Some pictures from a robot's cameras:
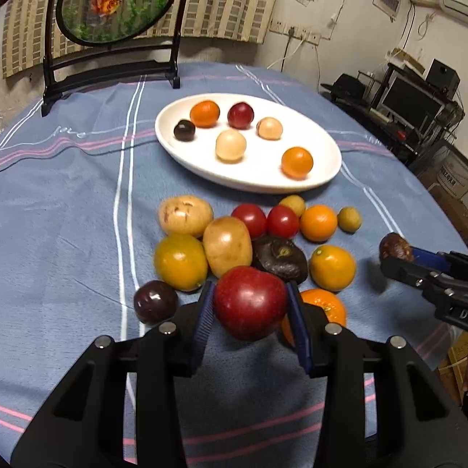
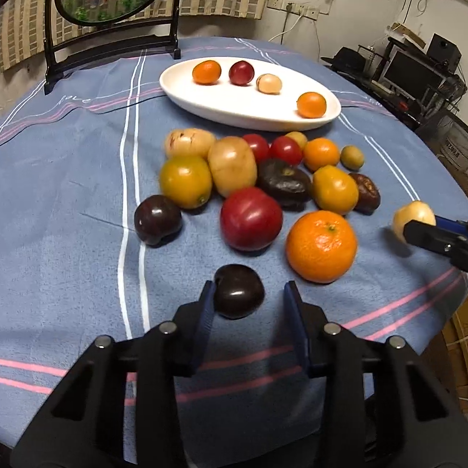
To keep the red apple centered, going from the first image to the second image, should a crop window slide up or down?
Up
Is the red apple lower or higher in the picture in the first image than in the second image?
Lower
